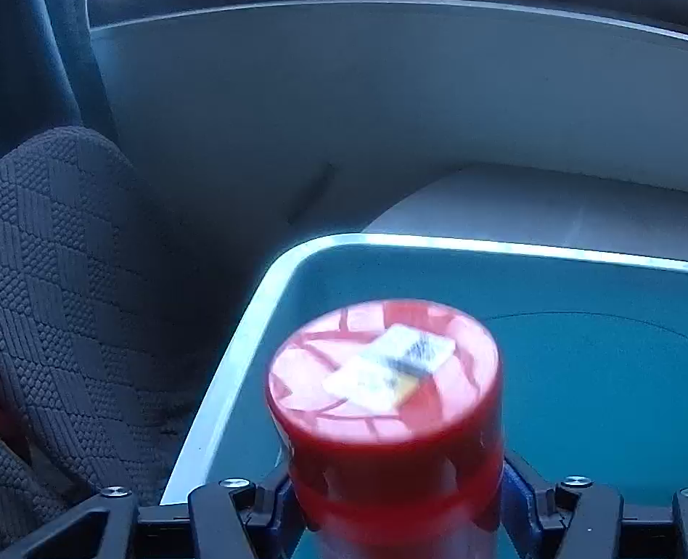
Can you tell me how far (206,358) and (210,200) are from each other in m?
0.277

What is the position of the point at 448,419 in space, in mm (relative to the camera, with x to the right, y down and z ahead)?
(18, 24, 90)

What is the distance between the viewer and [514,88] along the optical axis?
2.389 ft

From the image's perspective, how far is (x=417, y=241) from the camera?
281 millimetres

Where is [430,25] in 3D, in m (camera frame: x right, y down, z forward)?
(0.113, -0.364, 0.712)

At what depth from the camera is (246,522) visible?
98 millimetres

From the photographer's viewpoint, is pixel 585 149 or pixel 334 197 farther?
pixel 334 197

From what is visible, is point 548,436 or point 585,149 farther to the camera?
point 585,149

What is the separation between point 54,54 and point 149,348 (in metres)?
0.504

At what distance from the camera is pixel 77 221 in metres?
0.700

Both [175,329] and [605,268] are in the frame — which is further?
[175,329]

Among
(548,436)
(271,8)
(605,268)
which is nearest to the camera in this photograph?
(605,268)

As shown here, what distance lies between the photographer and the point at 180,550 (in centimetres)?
9.4

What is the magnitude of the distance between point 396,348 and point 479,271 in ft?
0.564

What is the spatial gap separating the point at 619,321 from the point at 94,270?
677mm

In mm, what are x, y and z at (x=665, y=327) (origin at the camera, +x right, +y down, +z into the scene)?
(171, 23, 255)

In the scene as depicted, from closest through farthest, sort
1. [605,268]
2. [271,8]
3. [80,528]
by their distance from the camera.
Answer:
[80,528] → [605,268] → [271,8]

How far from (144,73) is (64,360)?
0.500 m

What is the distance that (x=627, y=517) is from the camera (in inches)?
3.30

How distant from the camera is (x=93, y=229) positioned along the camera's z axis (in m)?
0.722

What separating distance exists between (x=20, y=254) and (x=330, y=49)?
0.514 m

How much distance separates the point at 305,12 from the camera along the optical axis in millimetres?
743

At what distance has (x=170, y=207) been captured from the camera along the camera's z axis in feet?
3.192
